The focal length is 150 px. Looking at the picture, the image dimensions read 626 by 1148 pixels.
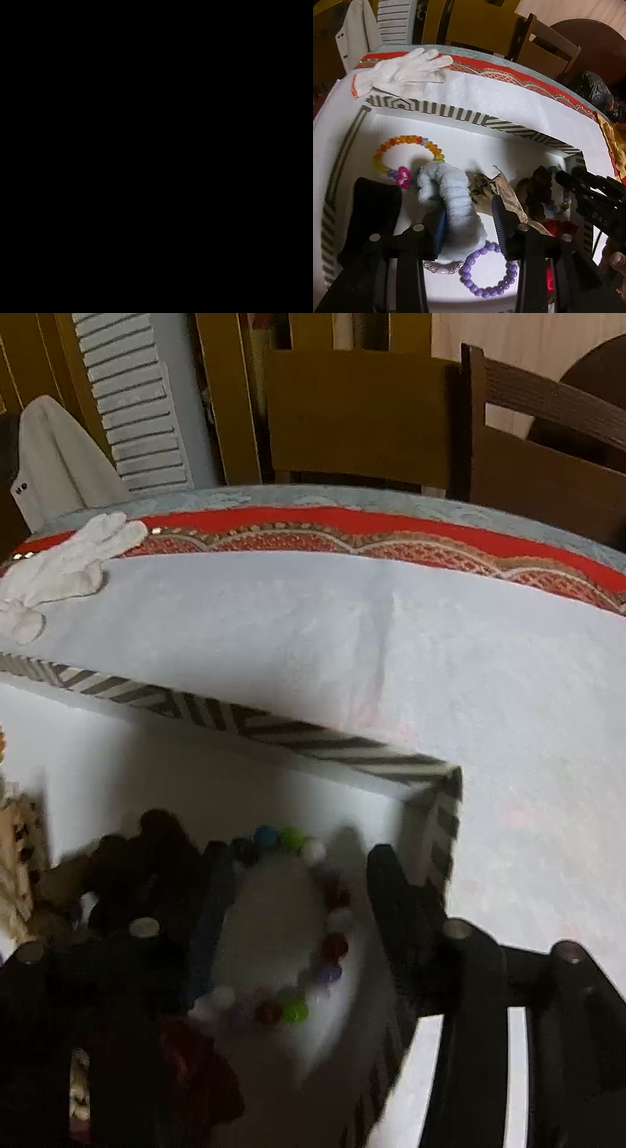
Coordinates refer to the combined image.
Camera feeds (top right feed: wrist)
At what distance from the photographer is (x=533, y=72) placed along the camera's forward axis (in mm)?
361

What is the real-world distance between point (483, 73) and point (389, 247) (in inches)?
12.37

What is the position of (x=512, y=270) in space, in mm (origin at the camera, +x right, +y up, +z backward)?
(49, -131, -128)

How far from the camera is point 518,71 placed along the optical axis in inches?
12.86

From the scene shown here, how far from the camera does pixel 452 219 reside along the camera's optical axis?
9.8 centimetres

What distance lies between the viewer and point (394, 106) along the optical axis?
0.156 meters

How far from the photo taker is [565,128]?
0.279 metres

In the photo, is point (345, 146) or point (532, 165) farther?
point (532, 165)

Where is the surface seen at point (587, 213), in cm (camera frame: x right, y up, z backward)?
(11.4, -5.4, -10.1)

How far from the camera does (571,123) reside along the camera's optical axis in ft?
0.981

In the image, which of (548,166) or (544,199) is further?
(548,166)

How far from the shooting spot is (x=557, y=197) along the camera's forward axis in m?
0.190

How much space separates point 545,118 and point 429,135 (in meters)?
0.231

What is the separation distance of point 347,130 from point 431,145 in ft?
0.326

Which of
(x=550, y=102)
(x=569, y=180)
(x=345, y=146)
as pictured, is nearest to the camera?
(x=345, y=146)

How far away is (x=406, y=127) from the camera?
170 millimetres

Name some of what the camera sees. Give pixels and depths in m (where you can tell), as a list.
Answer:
- silvery chain (435, 265)
- pale blue fluffy band (447, 192)
- pink charm (404, 179): 0.143 m
- brown scrunchie (536, 190): 0.162 m

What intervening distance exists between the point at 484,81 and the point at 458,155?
0.565ft
